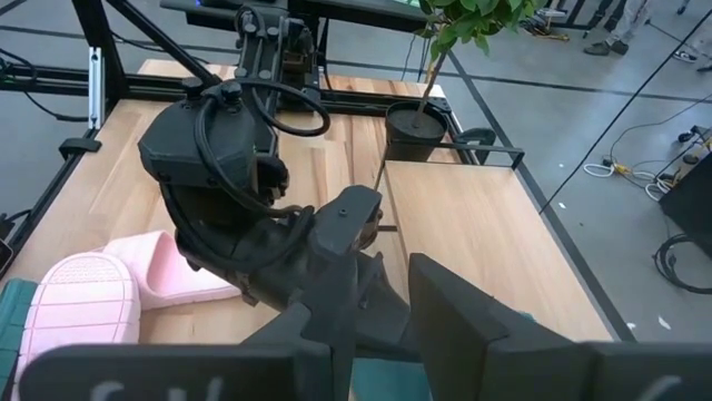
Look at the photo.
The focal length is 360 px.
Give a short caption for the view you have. Robot arm over a wooden table with slides
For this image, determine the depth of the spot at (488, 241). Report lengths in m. 0.43
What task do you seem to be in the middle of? Possibly sorting or arranging slide sandals
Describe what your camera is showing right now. A black robot arm reaches over a wooden tabletop with pink and teal slide sandals on the left and a potted plant at the back, while dark gripper jaws fill the bottom of the view and cables and people's feet are visible on the grey floor beyond.
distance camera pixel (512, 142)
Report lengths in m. 2.34
